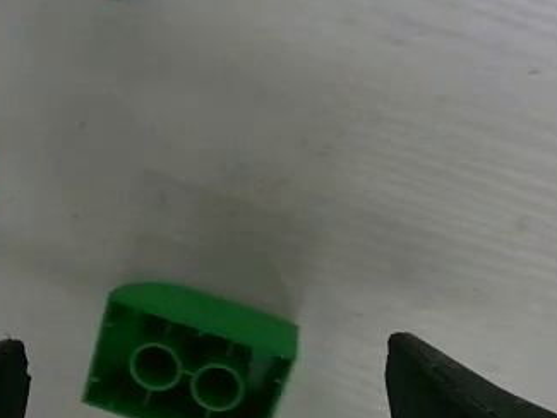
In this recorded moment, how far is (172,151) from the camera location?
17.2 centimetres

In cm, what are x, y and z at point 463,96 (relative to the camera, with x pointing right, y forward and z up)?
(4.3, 16.5, 2.6)

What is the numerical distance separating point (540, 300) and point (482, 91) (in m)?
0.056

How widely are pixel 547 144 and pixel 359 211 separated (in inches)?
1.84

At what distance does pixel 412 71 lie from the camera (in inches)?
6.48

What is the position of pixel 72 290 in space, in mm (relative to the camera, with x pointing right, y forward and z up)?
(-57, 182, -22)

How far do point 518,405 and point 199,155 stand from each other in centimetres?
10.0

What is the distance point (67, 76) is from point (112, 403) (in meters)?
0.083

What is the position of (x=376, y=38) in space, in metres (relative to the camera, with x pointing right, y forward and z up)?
(0.022, 0.163, 0.039)

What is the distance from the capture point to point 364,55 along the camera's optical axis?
164 millimetres

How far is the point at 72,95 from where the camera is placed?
0.556 ft

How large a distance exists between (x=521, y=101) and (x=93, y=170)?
10.6cm

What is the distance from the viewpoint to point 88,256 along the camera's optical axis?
0.180 m

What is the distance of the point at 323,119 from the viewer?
16.8 centimetres

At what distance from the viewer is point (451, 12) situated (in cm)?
16.1

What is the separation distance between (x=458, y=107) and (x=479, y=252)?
0.037 meters

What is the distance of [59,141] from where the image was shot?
17.2cm

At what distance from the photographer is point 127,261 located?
0.588ft
